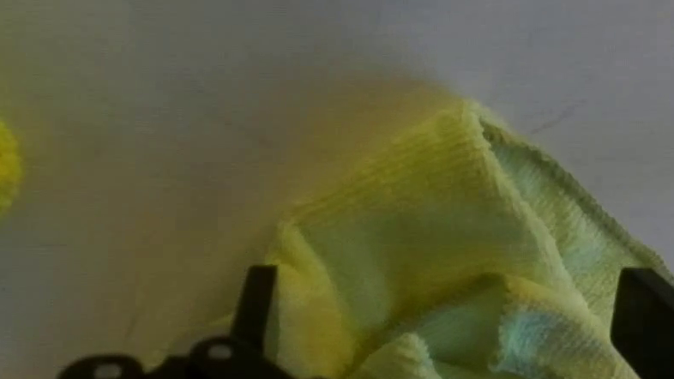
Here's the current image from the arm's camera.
The image puts the pale green towel at (412, 253) at a depth of 0.187 m.
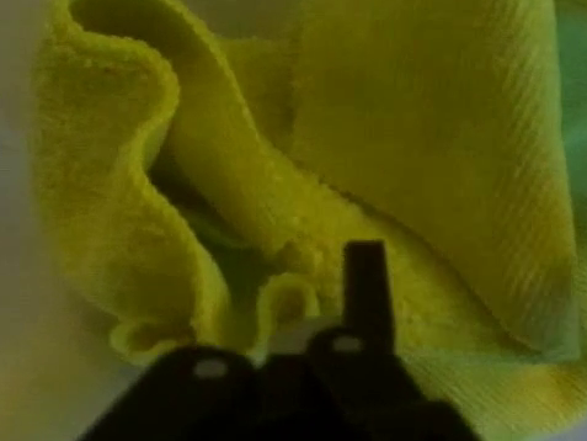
The image puts the rumpled yellow-green towel at (432, 93) at a depth of 0.179 m.
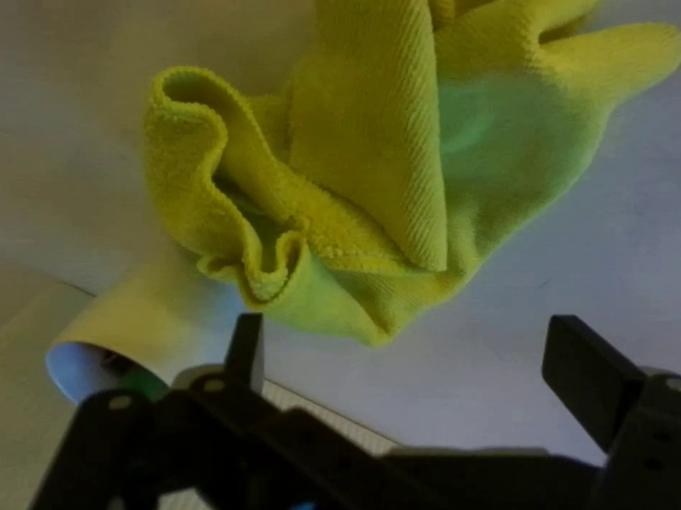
The image puts point (610, 20) at a depth of 0.199 m.
